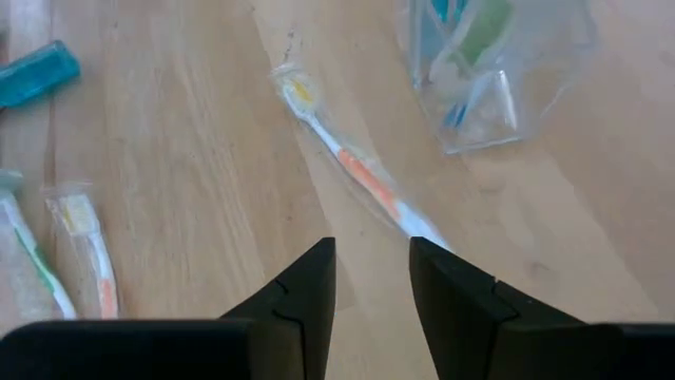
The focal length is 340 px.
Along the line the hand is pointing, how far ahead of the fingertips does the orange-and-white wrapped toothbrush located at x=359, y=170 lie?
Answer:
Roughly 4.5 inches.
